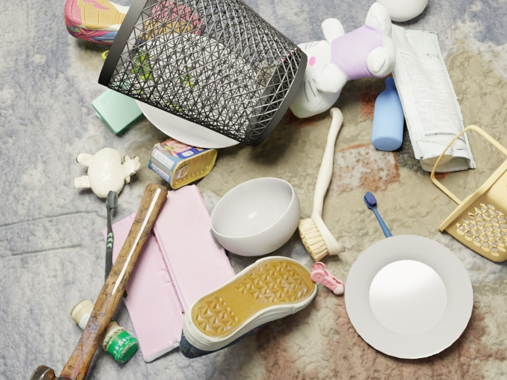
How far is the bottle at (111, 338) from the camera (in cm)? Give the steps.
Edges: (76, 304), (132, 356)
Physical span parallel to the image plane ≈ 11.2 cm
Span in the image = √((132 − 76)² + (356 − 304)²) = 76 px
Focal length ≈ 560 px
Depth = focal length × physical span ÷ span in the image = 560 × 11.2 ÷ 76 = 82.5 cm
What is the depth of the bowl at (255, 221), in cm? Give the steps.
Edges: (210, 217), (300, 217)
Physical span parallel to the image plane ≈ 13.3 cm
Span in the image = 300 − 210 = 90 px
Depth = focal length × physical span ÷ span in the image = 560 × 13.3 ÷ 90 = 82.8 cm
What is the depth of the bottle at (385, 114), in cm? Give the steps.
Edges: (391, 76), (385, 151)
Physical span parallel to the image plane ≈ 12.1 cm
Span in the image = √((391 − 385)² + (151 − 76)²) = 75 px
Depth = focal length × physical span ÷ span in the image = 560 × 12.1 ÷ 75 = 90.3 cm
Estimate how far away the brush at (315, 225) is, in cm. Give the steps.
Edges: (332, 108), (333, 255)
Physical span parallel to the image plane ≈ 23.0 cm
Span in the image = √((333 − 332)² + (255 − 108)²) = 147 px
Depth = focal length × physical span ÷ span in the image = 560 × 23.0 ÷ 147 = 87.6 cm
